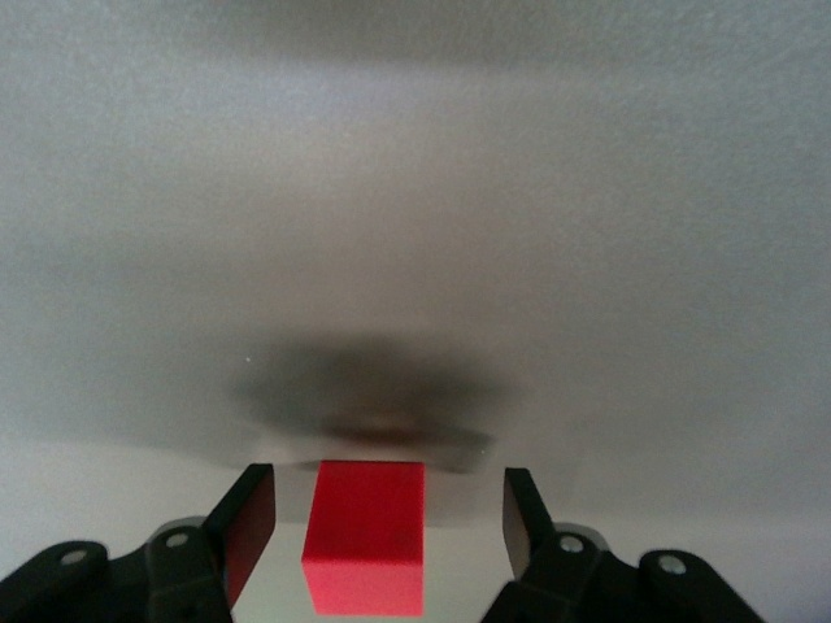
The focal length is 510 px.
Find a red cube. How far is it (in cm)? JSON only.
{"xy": [365, 535], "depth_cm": 14.0}
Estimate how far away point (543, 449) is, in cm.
15.5
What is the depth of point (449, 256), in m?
0.115
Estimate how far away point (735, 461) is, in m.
0.157
